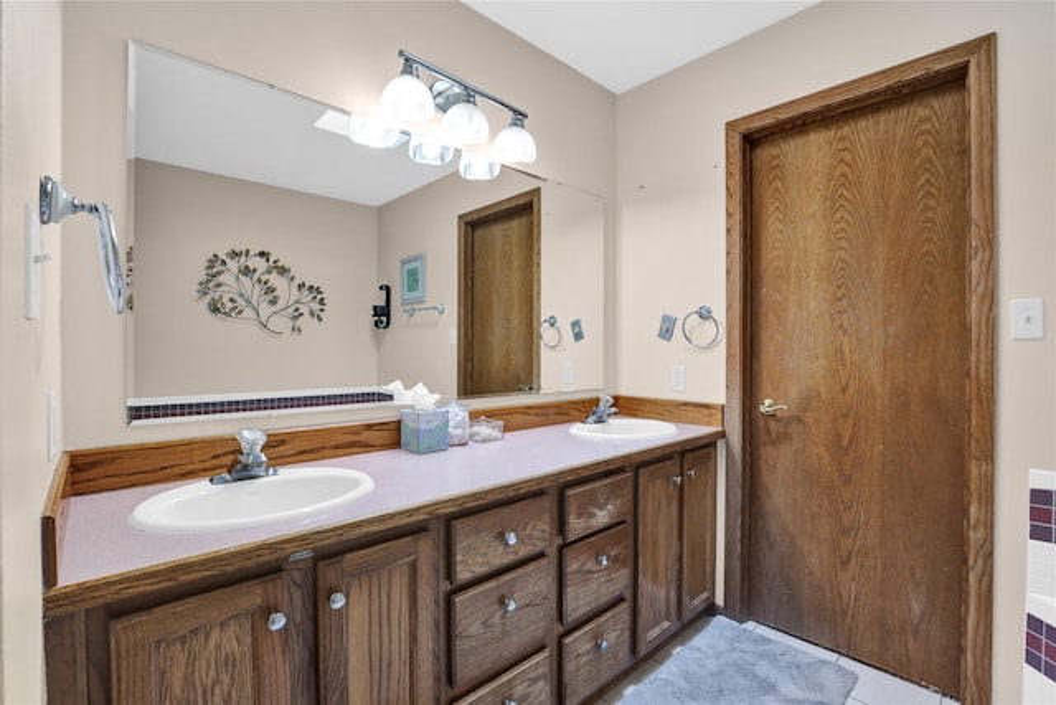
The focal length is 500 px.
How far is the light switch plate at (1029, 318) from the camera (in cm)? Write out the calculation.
Edge pixels: (1027, 298), (1027, 340)
True span ≈ 11.9 cm
Span in pixels = 340 − 298 = 42 px
Distance from the camera = focal length × true span ÷ span in pixels = 500 × 11.9 ÷ 42 = 141.7 cm
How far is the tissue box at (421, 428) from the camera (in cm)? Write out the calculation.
Edge pixels: (400, 431), (448, 431)
True span ≈ 15.8 cm
Span in pixels = 448 − 400 = 48 px
Distance from the camera = focal length × true span ÷ span in pixels = 500 × 15.8 ÷ 48 = 164.6 cm
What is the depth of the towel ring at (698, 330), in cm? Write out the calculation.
Edge pixels: (702, 305), (702, 351)
True span ≈ 19.4 cm
Span in pixels = 351 − 305 = 46 px
Distance from the camera = focal length × true span ÷ span in pixels = 500 × 19.4 ÷ 46 = 210.9 cm
